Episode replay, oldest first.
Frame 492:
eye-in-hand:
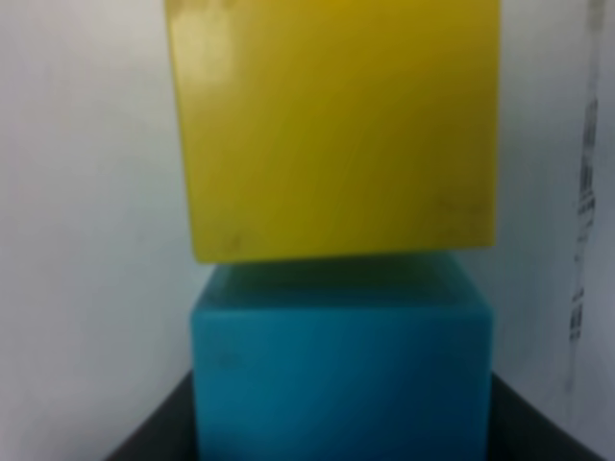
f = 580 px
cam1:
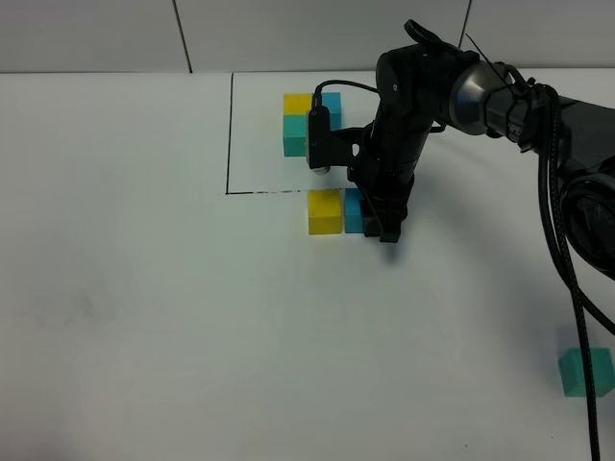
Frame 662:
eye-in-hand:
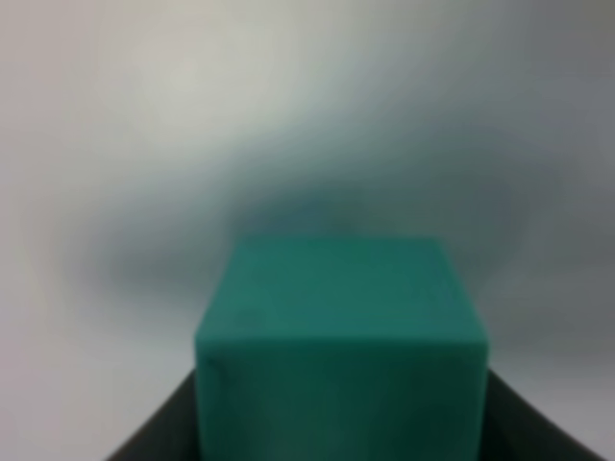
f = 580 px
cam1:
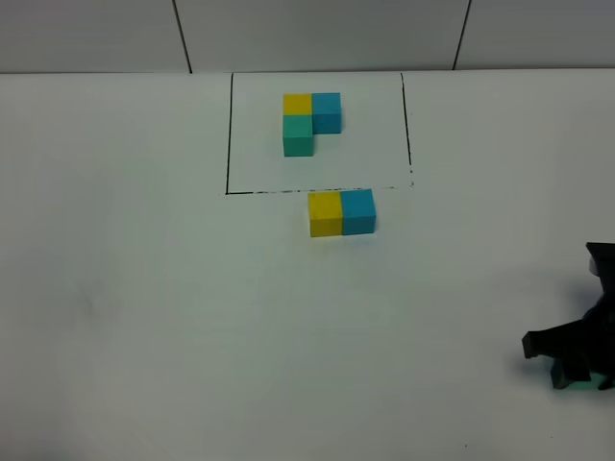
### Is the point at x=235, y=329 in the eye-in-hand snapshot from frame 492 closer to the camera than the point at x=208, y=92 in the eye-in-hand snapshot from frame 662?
yes

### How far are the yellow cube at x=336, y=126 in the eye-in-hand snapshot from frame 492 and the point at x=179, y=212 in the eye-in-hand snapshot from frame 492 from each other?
5.0cm

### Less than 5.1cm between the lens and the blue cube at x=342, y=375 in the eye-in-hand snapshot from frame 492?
no

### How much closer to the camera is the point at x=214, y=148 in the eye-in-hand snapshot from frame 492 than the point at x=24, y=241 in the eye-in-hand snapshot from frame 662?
5.3cm

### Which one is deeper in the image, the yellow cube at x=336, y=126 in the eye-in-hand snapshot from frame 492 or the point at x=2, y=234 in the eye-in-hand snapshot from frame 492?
the point at x=2, y=234 in the eye-in-hand snapshot from frame 492

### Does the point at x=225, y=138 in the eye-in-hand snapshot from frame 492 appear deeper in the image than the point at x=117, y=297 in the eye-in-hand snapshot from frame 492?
no

